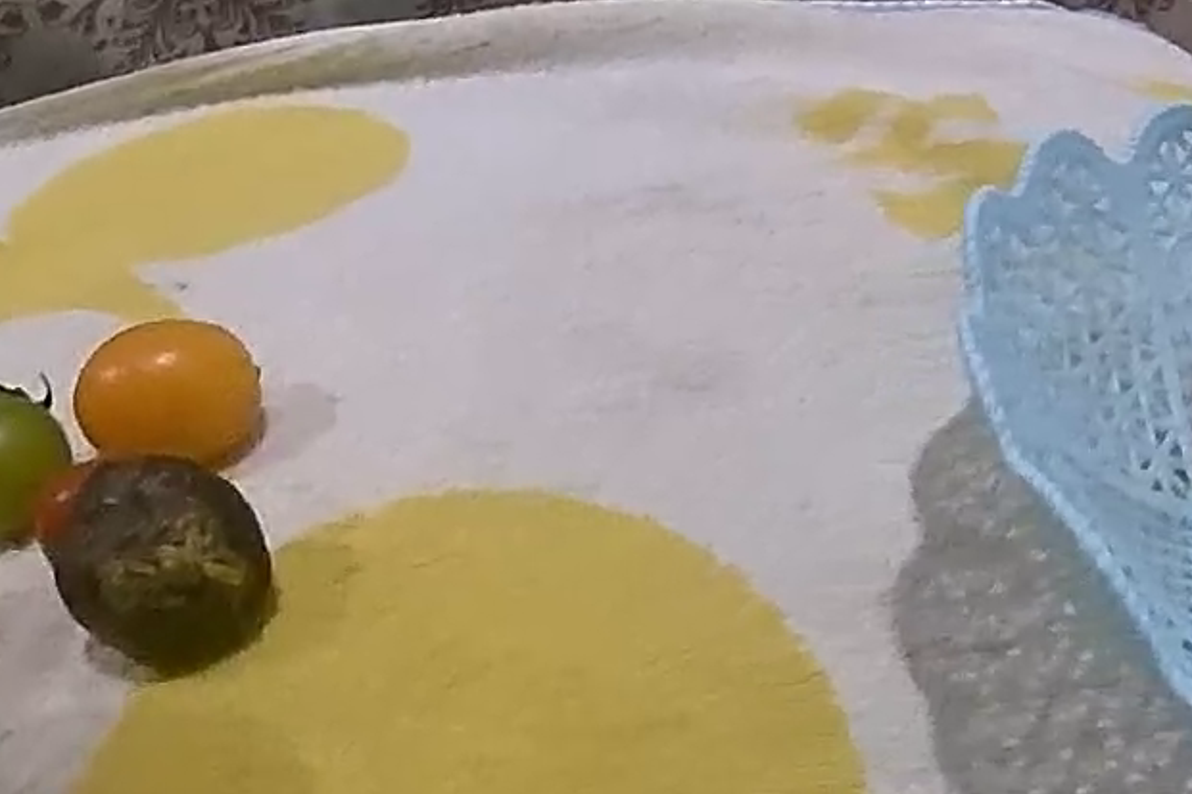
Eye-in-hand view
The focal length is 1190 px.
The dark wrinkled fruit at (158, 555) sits 0.21 m from the camera.
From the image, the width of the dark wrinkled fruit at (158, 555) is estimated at 0.04 m.
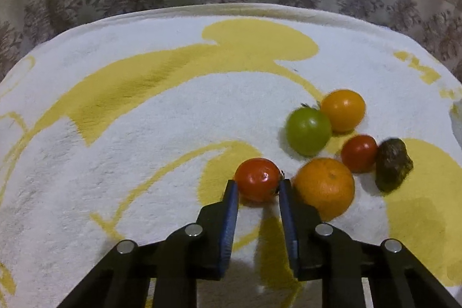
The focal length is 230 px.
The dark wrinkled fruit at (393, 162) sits 0.13 m from the camera.
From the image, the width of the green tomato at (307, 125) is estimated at 0.03 m.
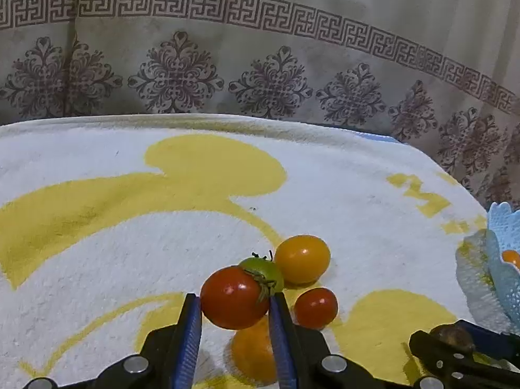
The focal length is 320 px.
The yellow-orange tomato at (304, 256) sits 0.22 m from the camera.
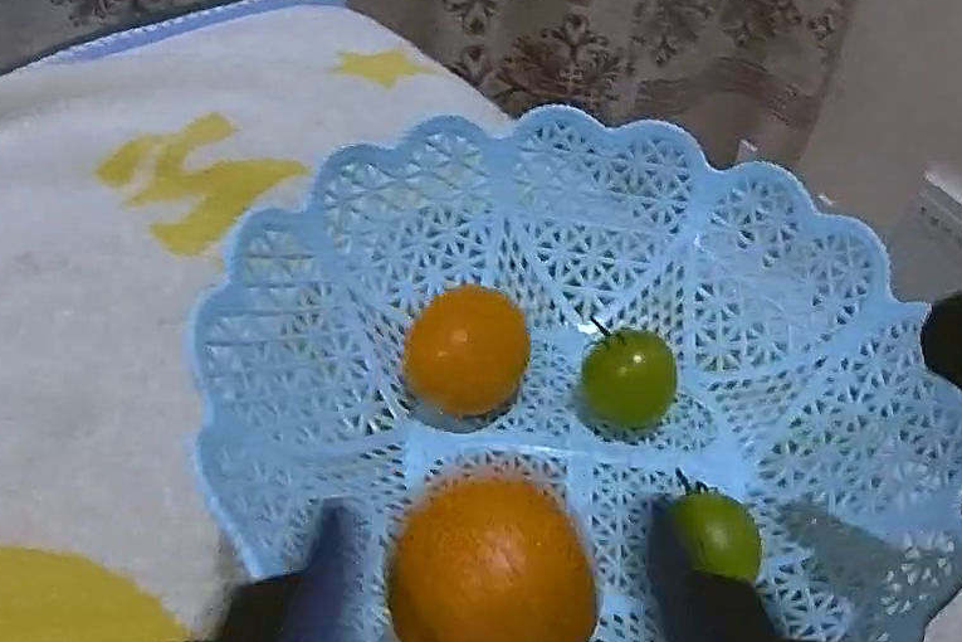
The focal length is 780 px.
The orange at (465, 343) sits 0.23 m from the camera.
